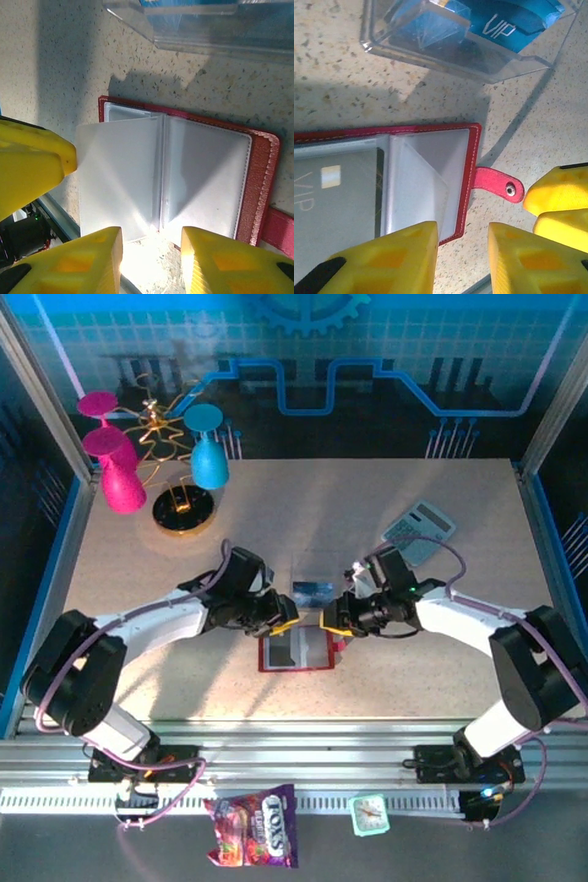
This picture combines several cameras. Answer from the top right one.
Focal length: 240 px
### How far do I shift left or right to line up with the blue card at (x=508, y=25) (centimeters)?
Around 2.4 cm to the right.

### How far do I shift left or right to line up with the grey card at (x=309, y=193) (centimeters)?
Around 7.0 cm to the left.

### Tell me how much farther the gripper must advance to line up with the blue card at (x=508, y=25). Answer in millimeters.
About 79 mm, forward only.

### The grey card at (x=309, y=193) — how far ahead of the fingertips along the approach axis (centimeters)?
Approximately 1.8 cm.

